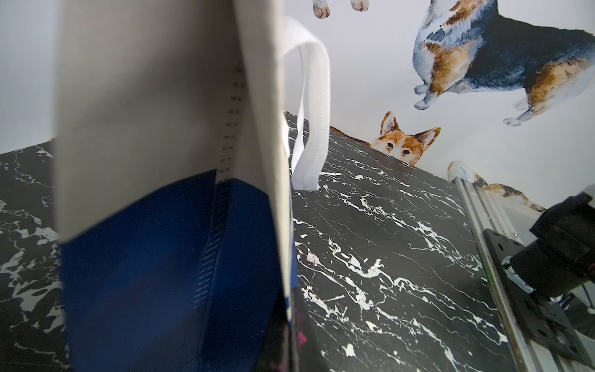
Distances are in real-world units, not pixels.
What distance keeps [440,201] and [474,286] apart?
0.664 ft

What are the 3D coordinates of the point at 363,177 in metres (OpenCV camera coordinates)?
(0.163, -0.009, 0.468)

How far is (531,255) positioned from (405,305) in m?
0.234

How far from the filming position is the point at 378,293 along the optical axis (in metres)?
0.266

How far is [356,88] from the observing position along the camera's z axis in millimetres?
595

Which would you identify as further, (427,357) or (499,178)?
(499,178)

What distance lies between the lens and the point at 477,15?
43.7 cm

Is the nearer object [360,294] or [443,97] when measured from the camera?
[360,294]

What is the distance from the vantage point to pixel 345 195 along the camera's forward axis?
0.401m

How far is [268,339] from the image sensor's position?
0.066 m

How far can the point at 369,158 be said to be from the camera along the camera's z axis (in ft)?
1.796

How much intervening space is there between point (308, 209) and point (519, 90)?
0.539m

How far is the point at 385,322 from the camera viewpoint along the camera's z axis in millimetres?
241

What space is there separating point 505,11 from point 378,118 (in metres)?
0.298

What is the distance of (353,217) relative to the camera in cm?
35.9

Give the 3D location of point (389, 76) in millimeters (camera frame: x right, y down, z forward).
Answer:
(261, -260, 550)

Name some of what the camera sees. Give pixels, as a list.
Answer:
- white handle (313, 106)
- fabric (154, 160)

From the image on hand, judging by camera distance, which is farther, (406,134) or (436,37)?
(406,134)
